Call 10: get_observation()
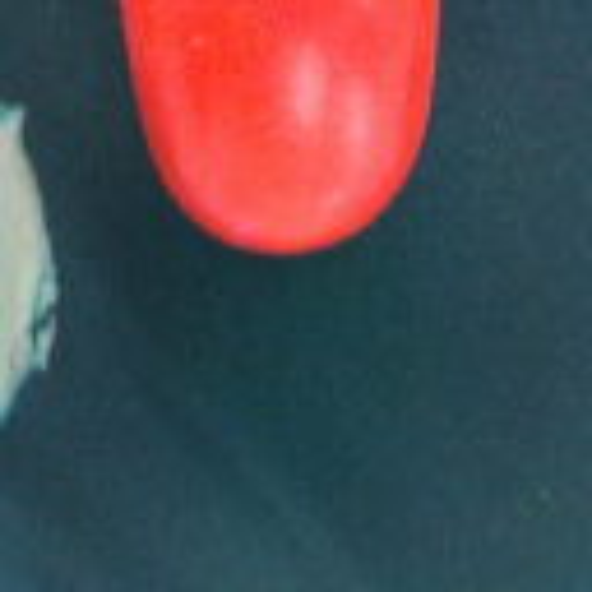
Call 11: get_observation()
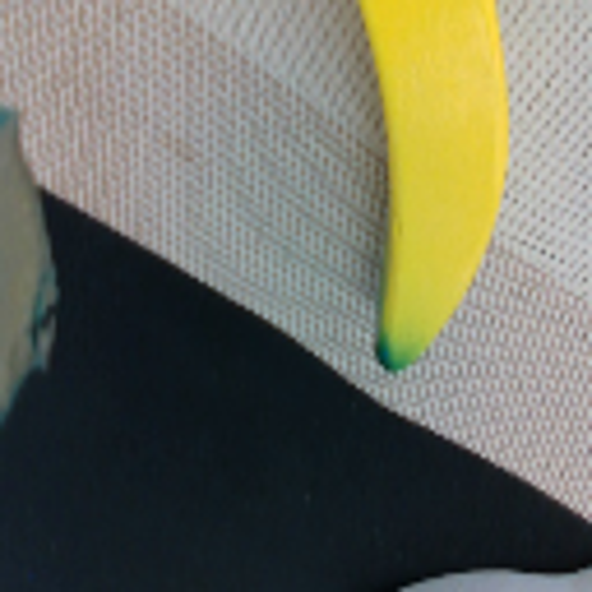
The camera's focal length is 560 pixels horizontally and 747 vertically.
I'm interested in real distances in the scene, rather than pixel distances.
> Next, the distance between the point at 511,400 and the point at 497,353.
11 mm
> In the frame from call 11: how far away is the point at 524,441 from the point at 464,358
26 mm
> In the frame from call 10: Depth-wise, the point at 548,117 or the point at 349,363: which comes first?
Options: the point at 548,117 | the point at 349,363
the point at 548,117
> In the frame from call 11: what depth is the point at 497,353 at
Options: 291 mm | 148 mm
148 mm
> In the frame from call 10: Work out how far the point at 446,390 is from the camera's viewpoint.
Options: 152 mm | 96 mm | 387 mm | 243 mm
152 mm
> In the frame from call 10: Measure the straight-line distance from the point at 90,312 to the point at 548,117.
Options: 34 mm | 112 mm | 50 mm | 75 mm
112 mm
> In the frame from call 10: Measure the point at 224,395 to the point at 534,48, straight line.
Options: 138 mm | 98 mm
98 mm
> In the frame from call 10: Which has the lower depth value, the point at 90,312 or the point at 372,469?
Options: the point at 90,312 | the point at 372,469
the point at 90,312
